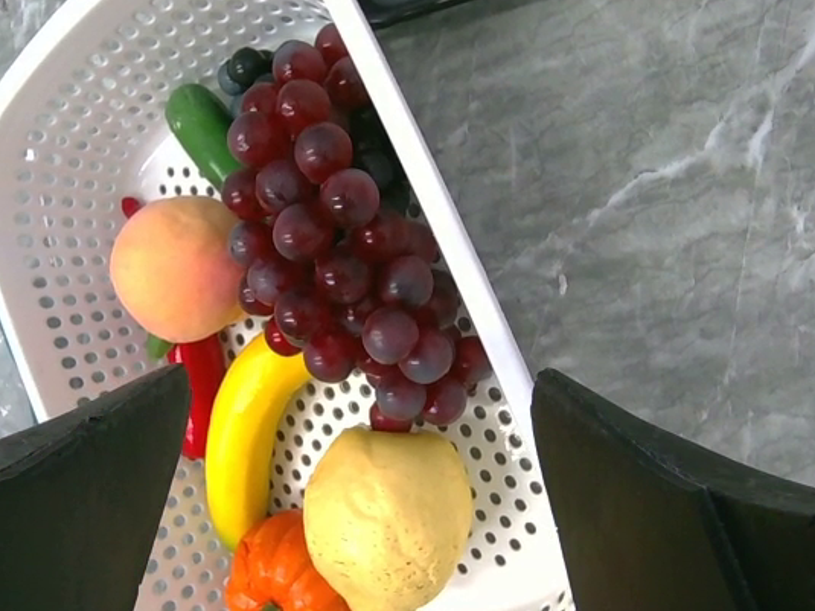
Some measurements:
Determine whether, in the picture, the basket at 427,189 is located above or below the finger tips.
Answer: In the picture, the basket at 427,189 is above the finger tips.
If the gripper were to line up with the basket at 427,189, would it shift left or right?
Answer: Right.
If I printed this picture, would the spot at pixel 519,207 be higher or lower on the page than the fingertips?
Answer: In the picture, the spot at pixel 519,207 appears higher than the fingertips.
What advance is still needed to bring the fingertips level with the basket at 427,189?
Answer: 2.9in along the approach axis.
